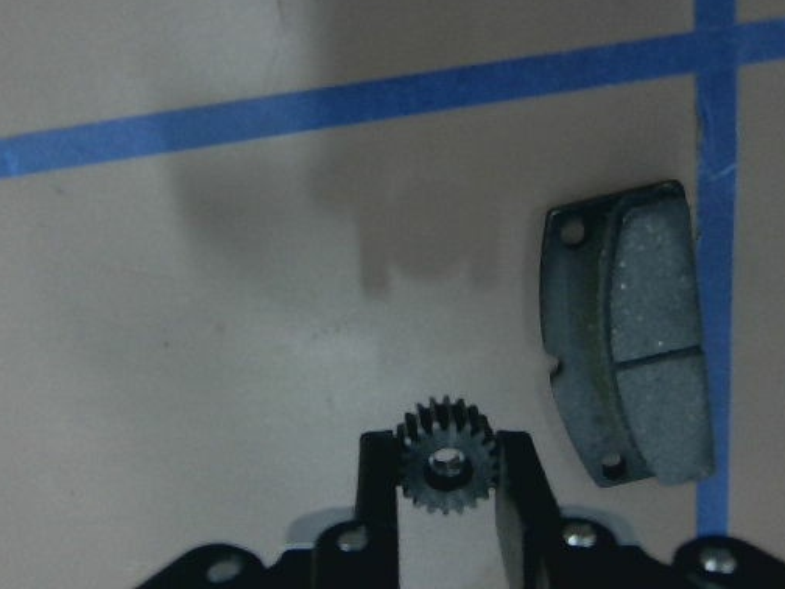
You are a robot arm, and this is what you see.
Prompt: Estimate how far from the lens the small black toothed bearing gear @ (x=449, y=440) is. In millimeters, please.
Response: 147 mm.

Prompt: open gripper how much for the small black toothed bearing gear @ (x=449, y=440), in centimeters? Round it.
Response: 2 cm.

